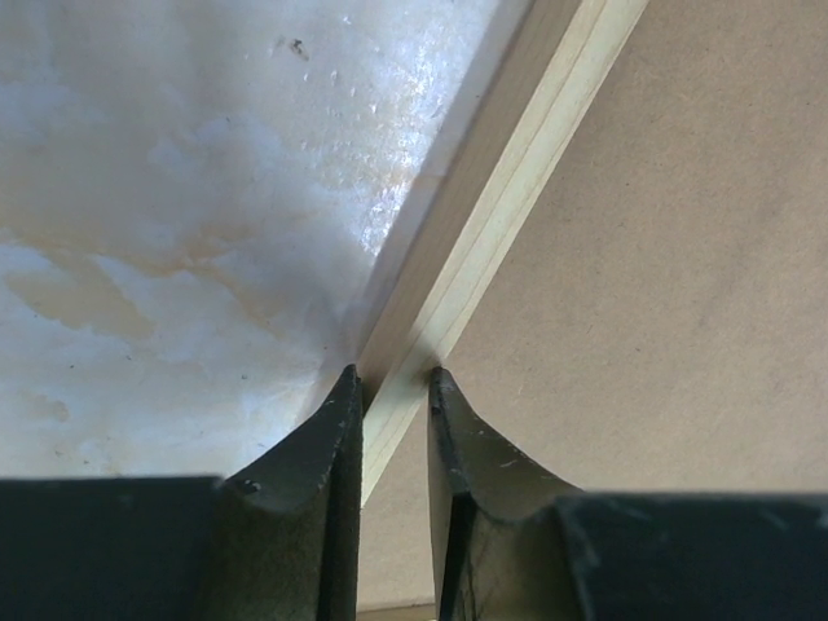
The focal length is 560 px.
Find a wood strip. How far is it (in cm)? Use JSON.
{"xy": [569, 38], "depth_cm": 11.2}
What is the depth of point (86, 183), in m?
0.106
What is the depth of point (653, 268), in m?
0.173
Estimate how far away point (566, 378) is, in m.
0.188
